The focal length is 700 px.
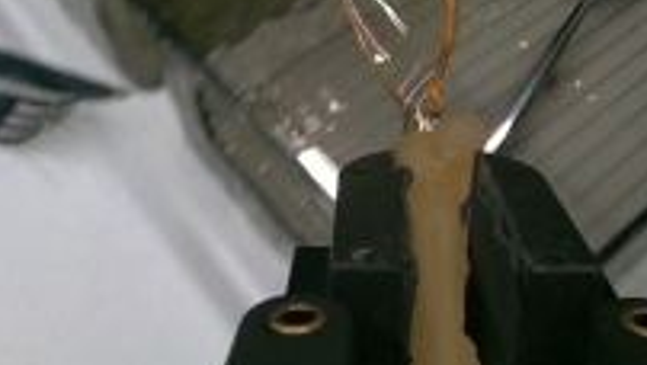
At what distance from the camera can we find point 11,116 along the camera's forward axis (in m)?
0.282

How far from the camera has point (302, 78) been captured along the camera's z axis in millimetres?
284

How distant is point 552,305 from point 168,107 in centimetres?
23.0

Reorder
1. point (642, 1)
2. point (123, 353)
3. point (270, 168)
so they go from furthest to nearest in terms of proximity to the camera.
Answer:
point (642, 1) > point (123, 353) > point (270, 168)

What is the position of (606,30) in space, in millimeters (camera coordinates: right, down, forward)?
(122, -65, 290)

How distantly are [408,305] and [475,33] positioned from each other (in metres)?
0.235

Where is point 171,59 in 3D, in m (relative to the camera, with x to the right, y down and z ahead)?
(-0.045, -0.037, 0.211)

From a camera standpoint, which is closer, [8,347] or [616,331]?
[616,331]

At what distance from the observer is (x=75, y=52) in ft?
0.980

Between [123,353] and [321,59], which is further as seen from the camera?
[321,59]

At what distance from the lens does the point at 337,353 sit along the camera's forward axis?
0.066 meters

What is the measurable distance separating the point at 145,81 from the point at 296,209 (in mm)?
114

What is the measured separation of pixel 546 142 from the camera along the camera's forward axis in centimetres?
26.2

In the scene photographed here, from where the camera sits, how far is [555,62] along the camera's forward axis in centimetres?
28.0

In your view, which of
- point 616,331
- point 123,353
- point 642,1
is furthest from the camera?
point 642,1

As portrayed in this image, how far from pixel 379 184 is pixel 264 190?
4.98 inches

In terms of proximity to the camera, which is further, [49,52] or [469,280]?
[49,52]

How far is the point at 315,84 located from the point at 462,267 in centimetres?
19.6

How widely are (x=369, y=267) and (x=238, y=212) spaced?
7.15 inches

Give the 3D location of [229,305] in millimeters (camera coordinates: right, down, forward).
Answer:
(-31, 41, 235)

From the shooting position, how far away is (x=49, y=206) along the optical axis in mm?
260

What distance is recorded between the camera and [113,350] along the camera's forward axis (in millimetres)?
231

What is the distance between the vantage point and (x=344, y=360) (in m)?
0.065
